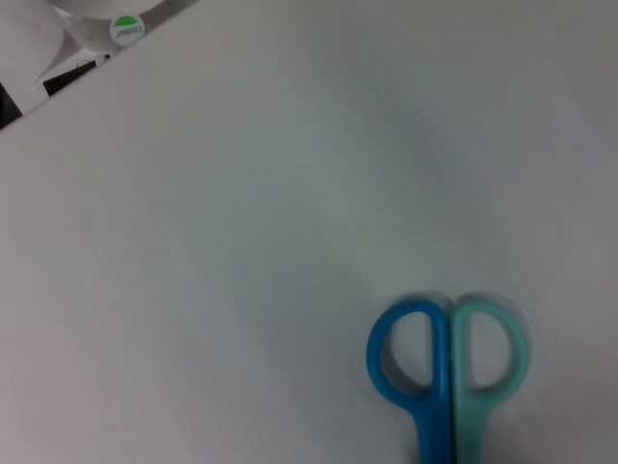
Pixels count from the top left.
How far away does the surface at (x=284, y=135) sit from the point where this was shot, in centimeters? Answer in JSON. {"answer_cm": 19.4}
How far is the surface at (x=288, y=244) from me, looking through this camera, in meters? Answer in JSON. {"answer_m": 0.193}
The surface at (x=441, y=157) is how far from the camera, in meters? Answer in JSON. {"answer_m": 0.197}
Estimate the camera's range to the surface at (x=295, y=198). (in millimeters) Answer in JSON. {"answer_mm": 193}
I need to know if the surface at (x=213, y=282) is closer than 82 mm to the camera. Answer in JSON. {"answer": false}
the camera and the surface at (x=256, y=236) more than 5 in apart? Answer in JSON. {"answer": true}
